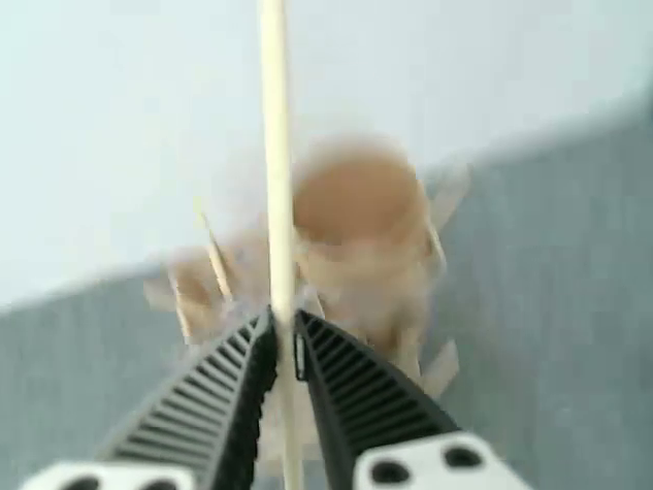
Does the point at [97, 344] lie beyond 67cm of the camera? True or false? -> False.
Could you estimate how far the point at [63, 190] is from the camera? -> 41.4cm.
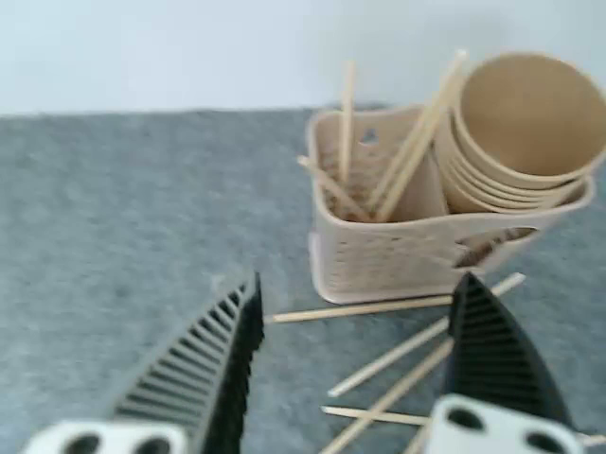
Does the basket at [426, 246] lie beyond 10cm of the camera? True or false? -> True.
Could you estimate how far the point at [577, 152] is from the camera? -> 23.8cm.
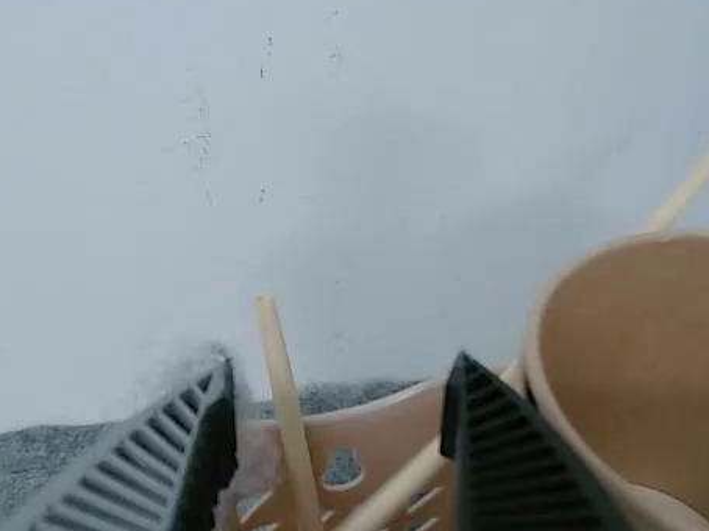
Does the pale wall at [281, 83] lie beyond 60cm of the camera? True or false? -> False.
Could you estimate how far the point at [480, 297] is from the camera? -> 36.9cm.
